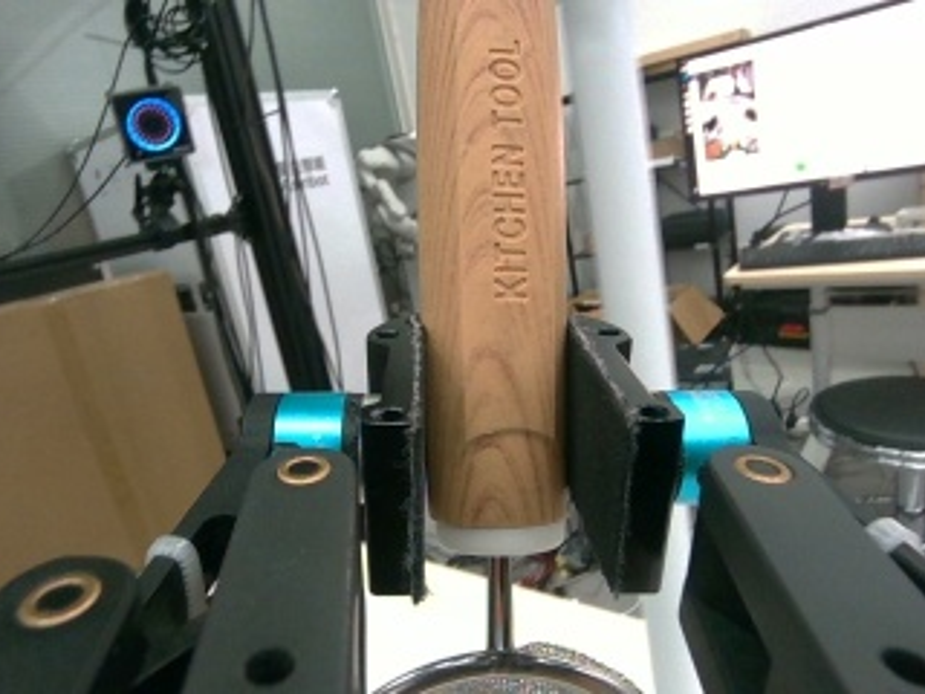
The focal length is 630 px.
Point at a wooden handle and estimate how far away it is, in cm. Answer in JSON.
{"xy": [489, 53], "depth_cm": 9.9}
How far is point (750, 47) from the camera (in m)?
1.48
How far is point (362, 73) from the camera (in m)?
3.29
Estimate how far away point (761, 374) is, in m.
2.34
